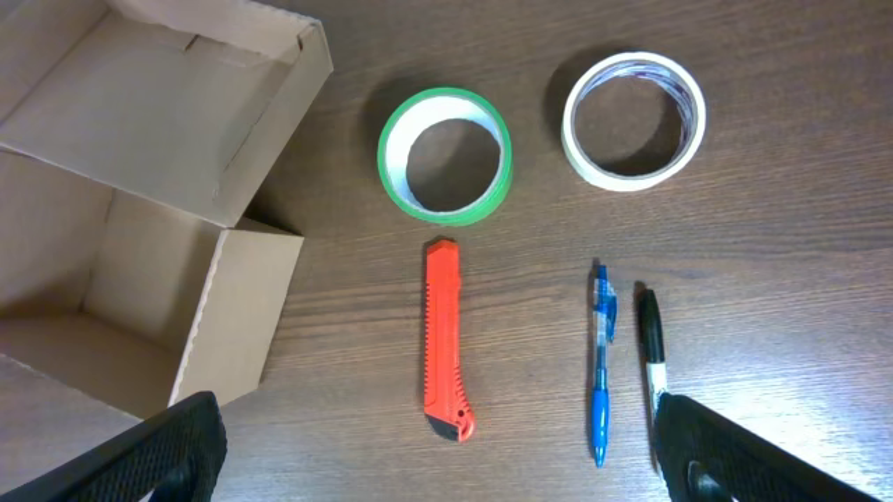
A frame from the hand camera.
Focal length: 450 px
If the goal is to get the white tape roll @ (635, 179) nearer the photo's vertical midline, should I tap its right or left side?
right

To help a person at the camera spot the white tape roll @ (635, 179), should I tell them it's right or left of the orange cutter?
right

